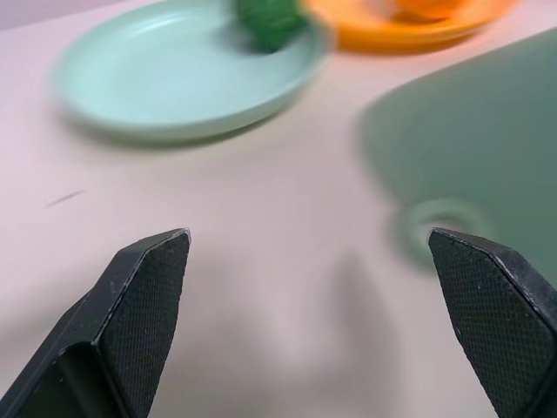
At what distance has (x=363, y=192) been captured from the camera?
16.5 cm

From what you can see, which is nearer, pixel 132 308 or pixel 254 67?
pixel 132 308

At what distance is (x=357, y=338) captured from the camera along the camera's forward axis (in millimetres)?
120

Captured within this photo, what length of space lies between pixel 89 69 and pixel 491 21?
30.8 centimetres

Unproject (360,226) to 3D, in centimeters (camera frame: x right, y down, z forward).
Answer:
(3.6, 0.7, 15.2)

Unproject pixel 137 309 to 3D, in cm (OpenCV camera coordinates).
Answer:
(-2.8, 2.0, 6.9)

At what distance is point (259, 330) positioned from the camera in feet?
0.401

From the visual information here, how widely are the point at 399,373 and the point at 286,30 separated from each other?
0.781 ft

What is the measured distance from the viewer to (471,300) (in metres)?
0.080

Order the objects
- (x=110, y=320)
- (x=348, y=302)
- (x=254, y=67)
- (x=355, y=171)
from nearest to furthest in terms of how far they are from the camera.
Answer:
(x=110, y=320) → (x=348, y=302) → (x=355, y=171) → (x=254, y=67)

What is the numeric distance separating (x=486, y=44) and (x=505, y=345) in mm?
256

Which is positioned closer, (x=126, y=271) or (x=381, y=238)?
(x=126, y=271)

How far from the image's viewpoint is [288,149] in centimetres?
19.1

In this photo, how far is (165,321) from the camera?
0.269 feet

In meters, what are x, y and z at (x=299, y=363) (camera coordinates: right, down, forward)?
(0.007, 0.052, 0.116)

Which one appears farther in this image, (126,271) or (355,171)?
(355,171)

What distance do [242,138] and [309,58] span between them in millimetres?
85

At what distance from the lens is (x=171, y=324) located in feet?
0.281

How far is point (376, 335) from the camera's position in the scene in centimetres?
11.9

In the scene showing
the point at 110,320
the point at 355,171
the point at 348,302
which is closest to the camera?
the point at 110,320

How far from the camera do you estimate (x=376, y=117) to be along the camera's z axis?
203 mm
